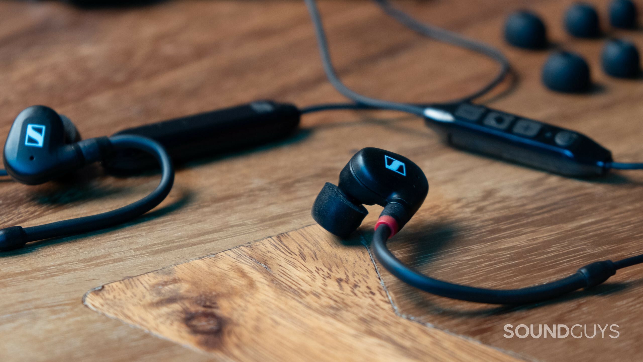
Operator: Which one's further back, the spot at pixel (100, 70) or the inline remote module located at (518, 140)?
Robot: the spot at pixel (100, 70)
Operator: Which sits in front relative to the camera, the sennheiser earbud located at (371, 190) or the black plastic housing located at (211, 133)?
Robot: the sennheiser earbud
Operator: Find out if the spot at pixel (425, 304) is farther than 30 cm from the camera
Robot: nope
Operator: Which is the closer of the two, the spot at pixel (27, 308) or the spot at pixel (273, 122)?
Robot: the spot at pixel (27, 308)
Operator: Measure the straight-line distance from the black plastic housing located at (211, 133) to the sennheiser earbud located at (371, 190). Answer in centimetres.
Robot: approximately 5.6 cm
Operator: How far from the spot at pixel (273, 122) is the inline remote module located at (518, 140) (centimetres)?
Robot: approximately 6.7 cm
